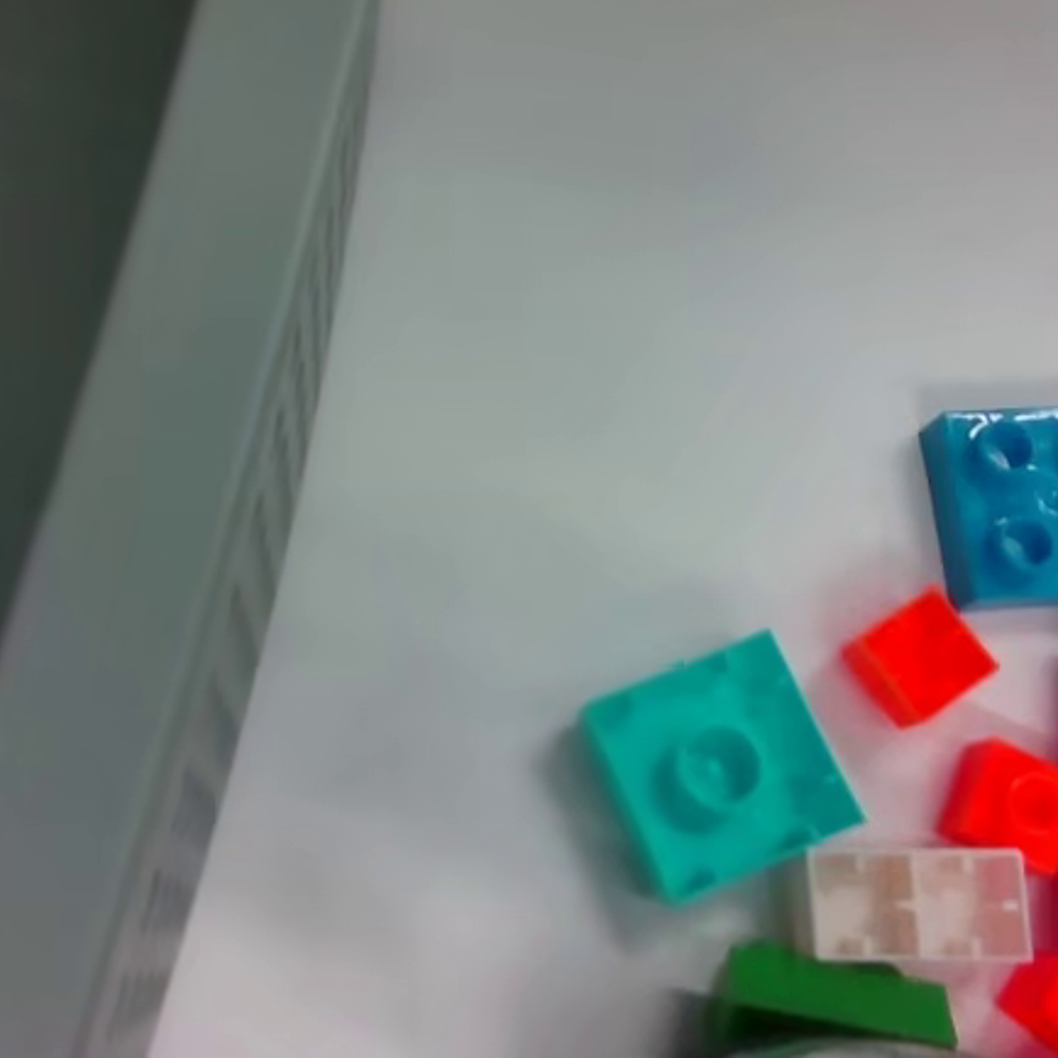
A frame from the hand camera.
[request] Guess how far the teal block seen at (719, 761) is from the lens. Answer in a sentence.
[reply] Looking through the camera, the teal block seen at (719, 761) is about 220 mm away.
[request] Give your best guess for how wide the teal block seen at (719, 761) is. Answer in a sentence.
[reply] The width of the teal block seen at (719, 761) is 33 mm.
